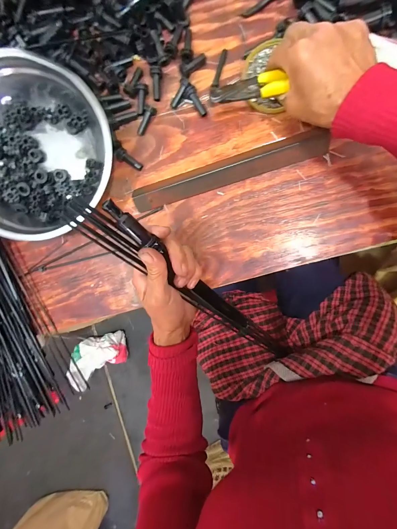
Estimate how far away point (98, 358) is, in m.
1.088
